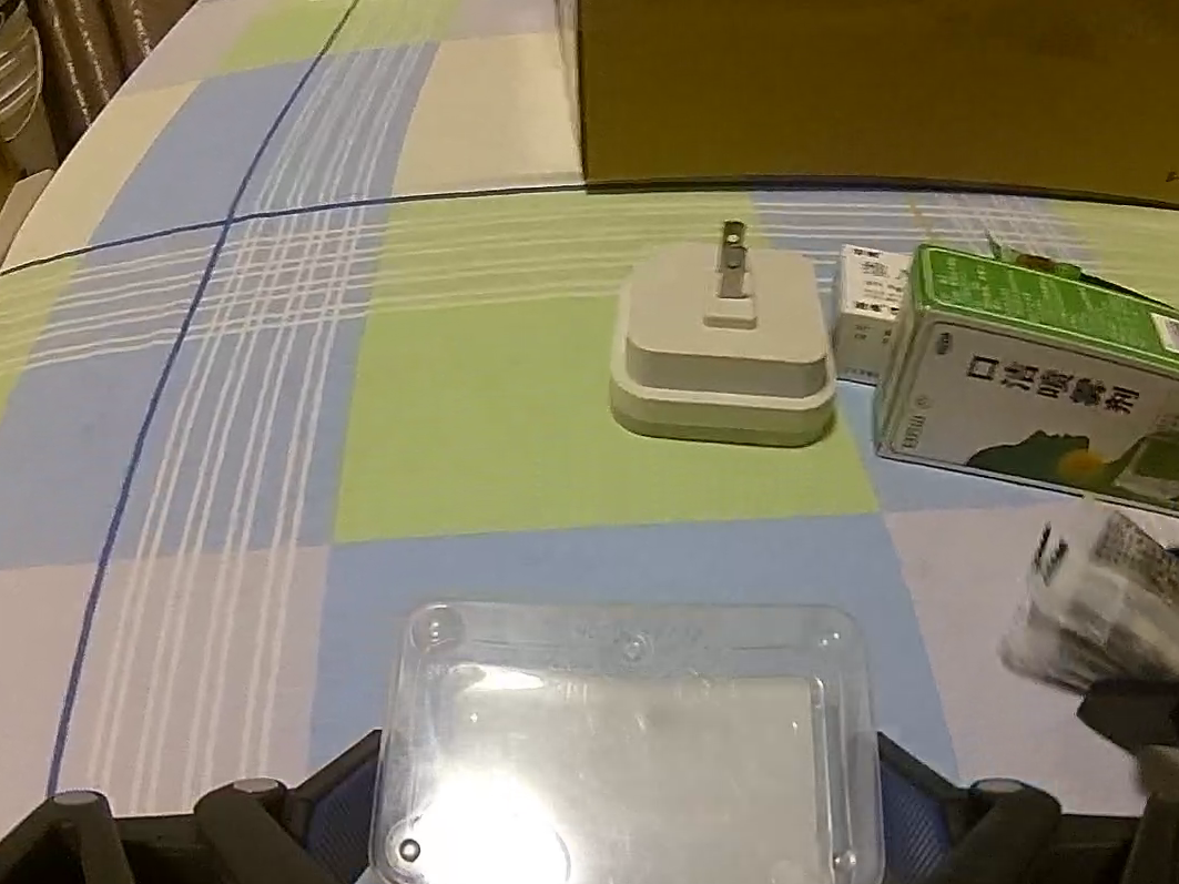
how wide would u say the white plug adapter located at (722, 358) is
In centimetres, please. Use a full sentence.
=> Side to side, the width of the white plug adapter located at (722, 358) is about 5.9cm.
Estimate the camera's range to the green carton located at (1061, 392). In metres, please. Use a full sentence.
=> The green carton located at (1061, 392) lies at roughly 0.193m from the camera.
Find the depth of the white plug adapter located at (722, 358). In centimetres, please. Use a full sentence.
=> The white plug adapter located at (722, 358) appears at a camera distance of 21.2cm.
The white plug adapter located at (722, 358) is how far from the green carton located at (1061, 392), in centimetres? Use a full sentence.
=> The segment joining the green carton located at (1061, 392) and the white plug adapter located at (722, 358) has a length of 9.1cm.
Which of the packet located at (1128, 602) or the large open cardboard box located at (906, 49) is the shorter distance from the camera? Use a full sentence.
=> From the camera's viewpoint, the closer of the packet located at (1128, 602) and the large open cardboard box located at (906, 49) is the packet.
